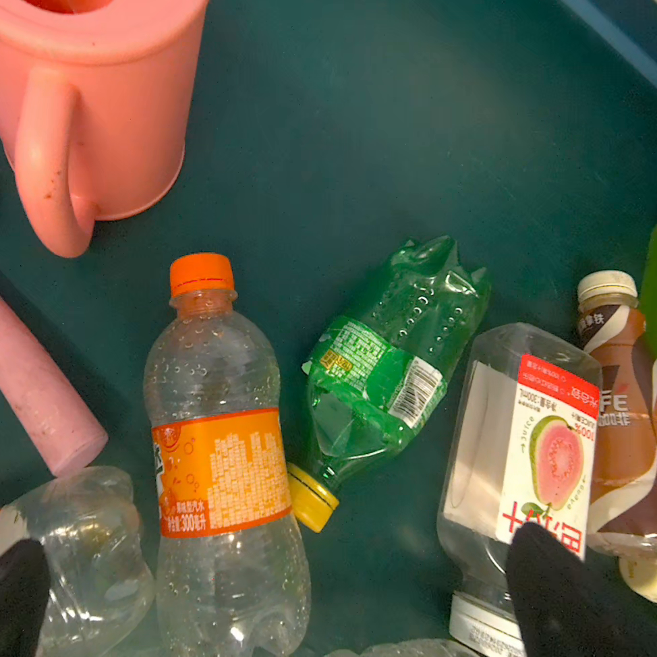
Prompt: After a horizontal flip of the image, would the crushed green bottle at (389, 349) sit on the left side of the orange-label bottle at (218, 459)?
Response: Yes.

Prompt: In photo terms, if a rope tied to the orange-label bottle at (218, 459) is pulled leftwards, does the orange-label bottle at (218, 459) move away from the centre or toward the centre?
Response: Away from the centre.

